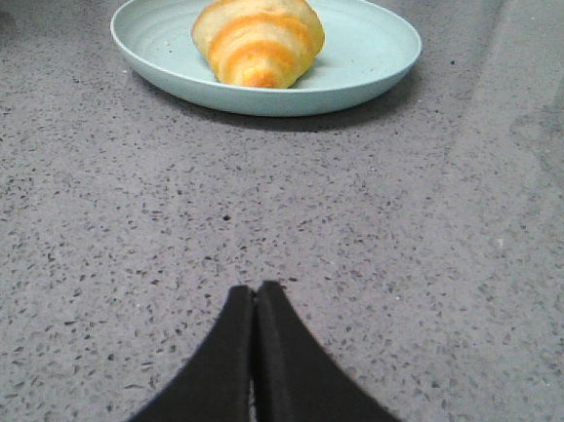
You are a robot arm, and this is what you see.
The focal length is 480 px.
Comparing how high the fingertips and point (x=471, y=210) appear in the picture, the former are lower.
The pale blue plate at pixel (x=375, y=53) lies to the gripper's right.
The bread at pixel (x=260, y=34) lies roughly 0.200 m from the fingertips.
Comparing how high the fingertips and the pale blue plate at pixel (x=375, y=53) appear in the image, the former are lower.
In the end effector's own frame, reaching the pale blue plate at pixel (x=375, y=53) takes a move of 0.086 m right, 0.042 m up and 0.260 m forward.
